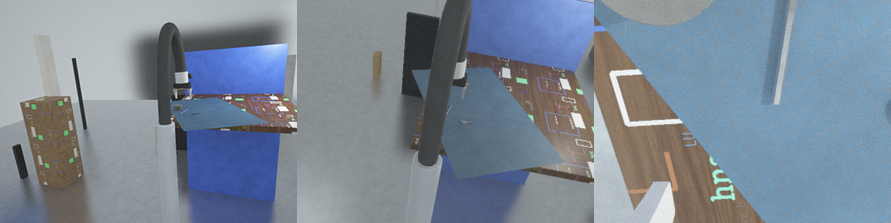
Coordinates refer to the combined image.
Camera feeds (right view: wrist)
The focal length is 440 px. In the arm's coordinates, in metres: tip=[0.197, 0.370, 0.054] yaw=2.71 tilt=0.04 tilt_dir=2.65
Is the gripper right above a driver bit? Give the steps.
Driver bit: pixel (790, 15)
Going straight down, the gripper lands at: (791, 64)
Gap right in the image ~ -0.001 m
Gap up in the image ~ 0.027 m
Image right, in the arm's axes = (cos(yaw), sin(yaw)) = (cos(2.71), sin(2.71)) = (-0.908, 0.418)
Image up, in the arm's axes = (-sin(yaw), cos(yaw)) = (-0.418, -0.908)
Move = gap right * image right + gap up * image up = -0.001 * (-0.908, 0.418) + 0.027 * (-0.418, -0.908) = (-0.010, -0.025) m
New position = tip + move = (0.197, 0.370) + (-0.010, -0.025) = (0.187, 0.345) m
Length of the move = sqrt((-0.010)**2 + (-0.025)**2) = 0.027 m
Lined up (within 0.02 m)? 0.027 >= 0.02, so no
